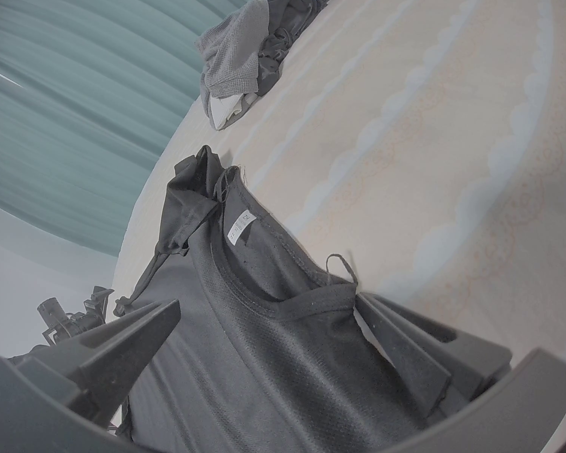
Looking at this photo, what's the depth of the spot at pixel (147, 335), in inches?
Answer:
About 2.5 in from the camera.
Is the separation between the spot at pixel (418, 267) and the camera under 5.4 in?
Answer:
Yes
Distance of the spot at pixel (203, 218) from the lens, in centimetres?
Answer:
The camera is 19.8 cm from the spot at pixel (203, 218).
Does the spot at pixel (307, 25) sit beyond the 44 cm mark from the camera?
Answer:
No
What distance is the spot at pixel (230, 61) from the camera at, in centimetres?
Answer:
20.8 cm or so.
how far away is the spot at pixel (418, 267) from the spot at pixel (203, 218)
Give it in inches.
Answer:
Best guess: 7.5 in.
